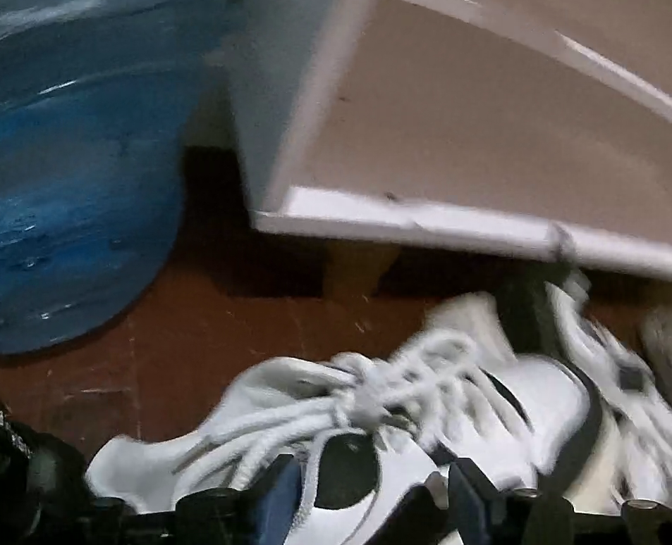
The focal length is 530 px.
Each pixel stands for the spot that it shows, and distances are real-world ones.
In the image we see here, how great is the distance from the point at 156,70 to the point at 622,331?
58.8 centimetres

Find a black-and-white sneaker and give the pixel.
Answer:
[379,420]

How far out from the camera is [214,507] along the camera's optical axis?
3.63 inches

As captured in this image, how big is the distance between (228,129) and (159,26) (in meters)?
0.232

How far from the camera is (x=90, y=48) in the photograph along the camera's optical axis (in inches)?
8.72

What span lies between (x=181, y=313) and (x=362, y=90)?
0.274 metres

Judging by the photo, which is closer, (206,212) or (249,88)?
(249,88)

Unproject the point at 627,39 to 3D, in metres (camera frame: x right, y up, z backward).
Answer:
(0.308, 0.270, -0.476)

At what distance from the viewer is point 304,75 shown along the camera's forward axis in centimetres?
26.7

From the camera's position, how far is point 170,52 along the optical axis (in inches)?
10.61

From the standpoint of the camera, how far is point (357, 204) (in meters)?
0.377

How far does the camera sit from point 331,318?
0.416 meters

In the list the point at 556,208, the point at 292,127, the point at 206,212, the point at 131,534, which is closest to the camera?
the point at 131,534

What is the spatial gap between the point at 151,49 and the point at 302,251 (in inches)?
8.25

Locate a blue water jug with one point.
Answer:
(13,160)

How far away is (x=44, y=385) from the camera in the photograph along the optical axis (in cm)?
28.9

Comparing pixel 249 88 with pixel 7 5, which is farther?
pixel 249 88

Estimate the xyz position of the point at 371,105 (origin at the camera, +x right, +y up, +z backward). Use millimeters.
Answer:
(33, 165, -500)

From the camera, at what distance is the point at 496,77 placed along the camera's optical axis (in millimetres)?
487
